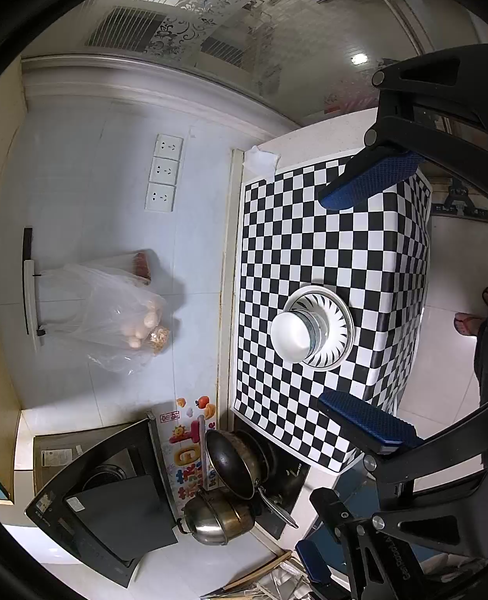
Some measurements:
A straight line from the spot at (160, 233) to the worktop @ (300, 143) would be 49.6 cm long.
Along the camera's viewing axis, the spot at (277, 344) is 54.1 cm out.
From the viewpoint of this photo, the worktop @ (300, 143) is 57.8 cm away.
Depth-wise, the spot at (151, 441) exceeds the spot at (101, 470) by 16.0 cm.
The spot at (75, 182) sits 48.5 cm from the camera.
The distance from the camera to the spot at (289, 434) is 67.3 cm.
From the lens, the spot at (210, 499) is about 73.9 cm away.
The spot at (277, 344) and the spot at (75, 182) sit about 69.8 cm from each other.
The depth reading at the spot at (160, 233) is 68.3 cm.
